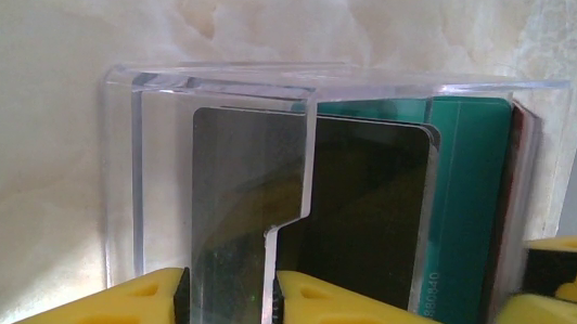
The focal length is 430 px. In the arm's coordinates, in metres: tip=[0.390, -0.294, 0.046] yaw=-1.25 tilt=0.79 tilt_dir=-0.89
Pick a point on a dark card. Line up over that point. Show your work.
Dark card: at (363, 208)
Going straight down, the gripper lands at: (229, 290)
Gap right in the image ≈ 0.022 m
Gap up in the image ≈ 0.019 m
Image right, in the arm's axes = (cos(yaw), sin(yaw)) = (cos(-1.25), sin(-1.25)) = (0.315, -0.949)
Image up, in the arm's axes = (-sin(yaw), cos(yaw)) = (0.949, 0.315)
Move = gap right * image right + gap up * image up = 0.022 * (0.315, -0.949) + 0.019 * (0.949, 0.315) = (0.025, -0.015) m
New position = tip + move = (0.390, -0.294) + (0.025, -0.015) = (0.415, -0.309) m
Length of the move = sqrt(0.025^2 + (-0.015)^2) = 0.029 m
Lined up to begin with (within 0.02 m)? 0.029 >= 0.02, so no
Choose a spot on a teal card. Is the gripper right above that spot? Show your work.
Teal card: at (466, 197)
Going straight down, the gripper lands at: (229, 290)
Gap right in the image ≈ 0.057 m
Gap up in the image ≈ 0.016 m
Image right, in the arm's axes = (cos(yaw), sin(yaw)) = (cos(-1.25), sin(-1.25)) = (0.315, -0.949)
Image up, in the arm's axes = (-sin(yaw), cos(yaw)) = (0.949, 0.315)
Move = gap right * image right + gap up * image up = 0.057 * (0.315, -0.949) + 0.016 * (0.949, 0.315) = (0.033, -0.049) m
New position = tip + move = (0.390, -0.294) + (0.033, -0.049) = (0.423, -0.343) m
Length of the move = sqrt(0.033^2 + (-0.049)^2) = 0.059 m
Lined up (within 0.02 m)? 0.059 >= 0.02, so no
